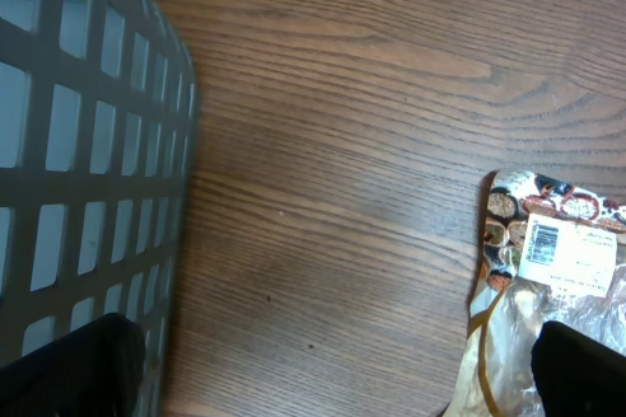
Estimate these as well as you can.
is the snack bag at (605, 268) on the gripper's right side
Yep
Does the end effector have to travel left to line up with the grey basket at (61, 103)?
Yep
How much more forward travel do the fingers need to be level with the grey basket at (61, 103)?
6.0 cm
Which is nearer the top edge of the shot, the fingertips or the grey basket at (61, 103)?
The grey basket at (61, 103)
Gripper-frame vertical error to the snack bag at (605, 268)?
Down 7.4 cm
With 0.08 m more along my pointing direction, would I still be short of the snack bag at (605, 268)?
Yep
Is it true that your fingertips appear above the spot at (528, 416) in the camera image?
Yep
